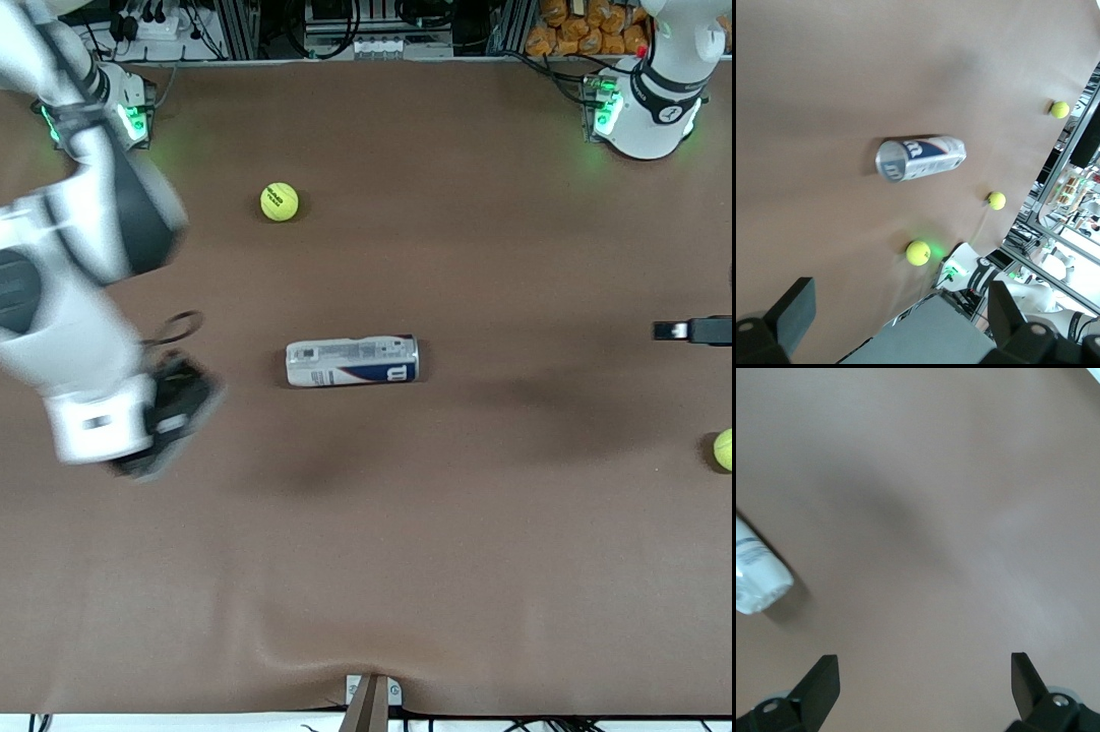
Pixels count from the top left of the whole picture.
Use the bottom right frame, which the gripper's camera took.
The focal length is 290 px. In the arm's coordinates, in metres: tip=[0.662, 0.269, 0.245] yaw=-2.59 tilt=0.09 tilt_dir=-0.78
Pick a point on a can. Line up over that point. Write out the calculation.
Can: pixel (739, 573)
Spot straight below the gripper: (939, 588)
Gap right in the image ≈ -0.232 m
Gap up in the image ≈ 0.030 m
Image right, in the arm's axes = (cos(yaw), sin(yaw)) = (cos(-2.59), sin(-2.59)) = (-0.852, -0.524)
Image up, in the arm's axes = (-sin(yaw), cos(yaw)) = (0.524, -0.852)
Move = gap right · image right + gap up · image up = -0.232 · (-0.852, -0.524) + 0.030 · (0.524, -0.852) = (0.213, 0.096) m
Goal = tip + move = (0.662, 0.269) + (0.213, 0.096) = (0.875, 0.365) m
Distance to move = √(0.213² + 0.096²) = 0.234 m
Lined up to begin with (within 0.02 m)? 0.234 ≥ 0.02, so no
